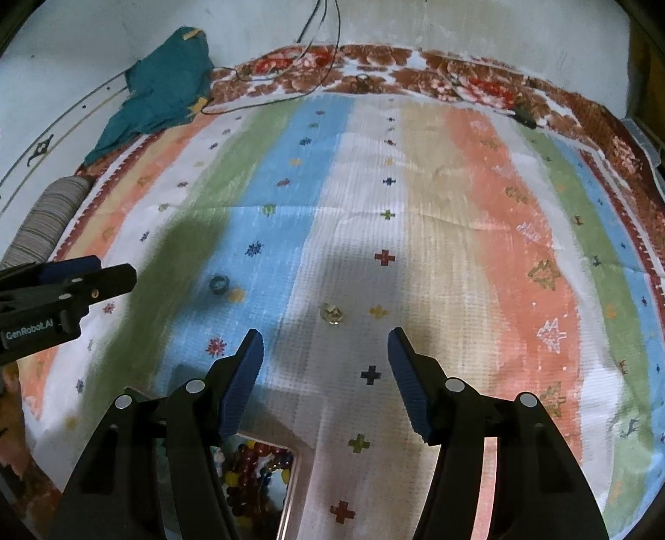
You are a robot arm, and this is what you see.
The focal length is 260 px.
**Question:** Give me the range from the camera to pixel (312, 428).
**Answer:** About 0.178 m from the camera.

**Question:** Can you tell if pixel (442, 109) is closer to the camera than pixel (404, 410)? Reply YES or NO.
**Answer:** NO

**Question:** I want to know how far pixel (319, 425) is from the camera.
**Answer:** Somewhere near 0.179 m.

